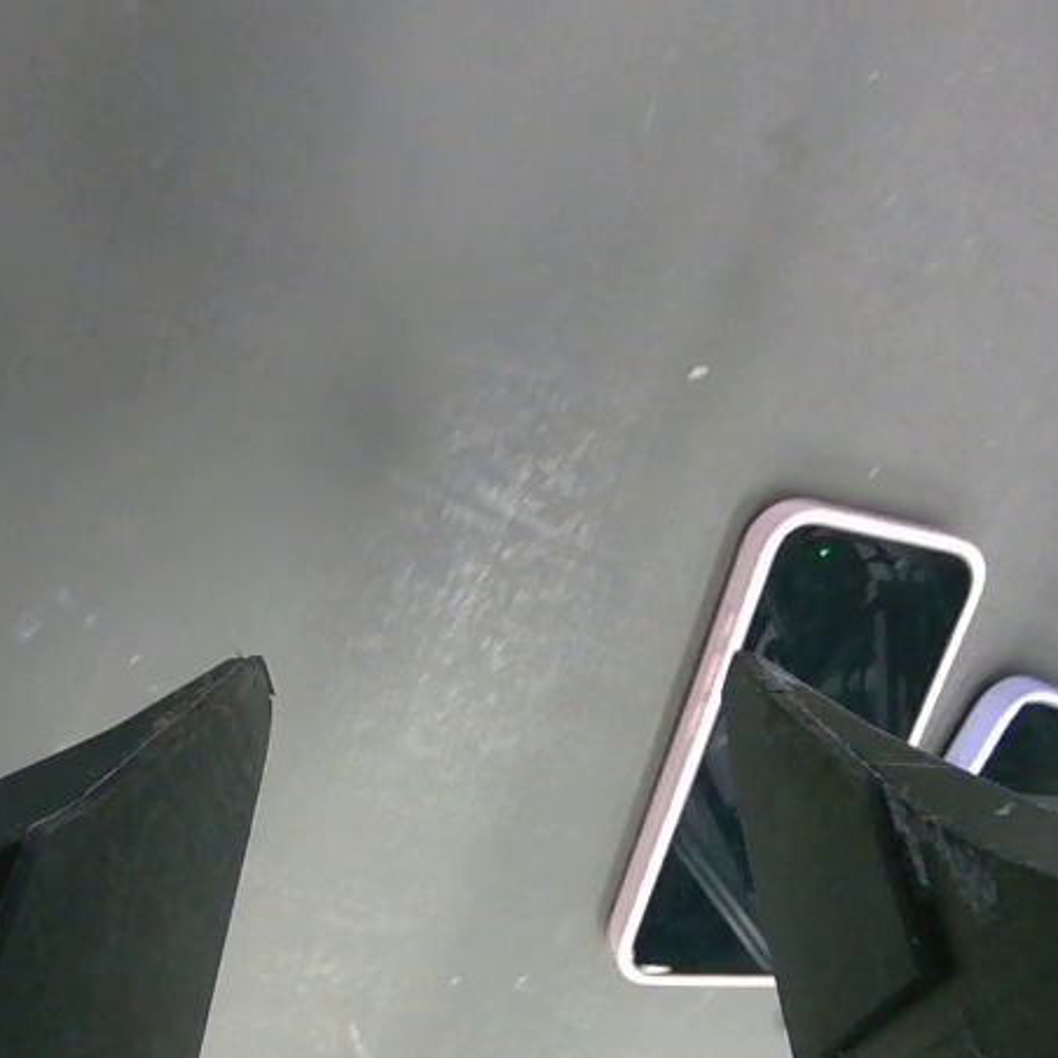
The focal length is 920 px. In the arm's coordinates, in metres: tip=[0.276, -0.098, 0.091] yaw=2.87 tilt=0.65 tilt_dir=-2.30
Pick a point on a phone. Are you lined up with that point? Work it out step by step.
Phone: at (853, 598)
Spot straight below the gripper: (395, 554)
Error right in the picture ≈ 0.122 m
Error up in the picture ≈ -0.021 m
Picture right, in the arm's axes = (cos(yaw), sin(yaw)) = (cos(2.87), sin(2.87)) = (-0.963, 0.268)
Picture up, in the arm's axes = (-sin(yaw), cos(yaw)) = (-0.268, -0.963)
Move = error right × picture right + error up × picture up = 0.122 × (-0.963, 0.268) + (-0.021) × (-0.268, -0.963) = (-0.112, 0.053) m
Target = tip + move = (0.276, -0.098) + (-0.112, 0.053) = (0.164, -0.045) m
Length of the move = √((-0.112)² + 0.053²) = 0.124 m
Lined up (within 0.02 m)? 0.124 ≥ 0.02, so no
